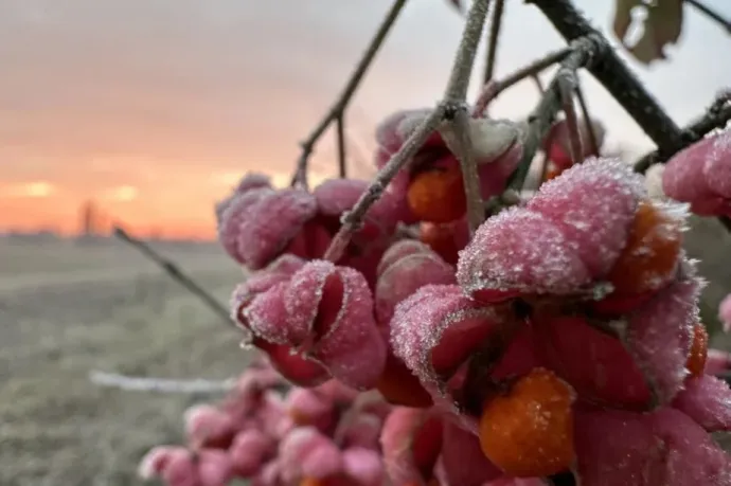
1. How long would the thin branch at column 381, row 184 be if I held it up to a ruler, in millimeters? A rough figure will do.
14 millimeters
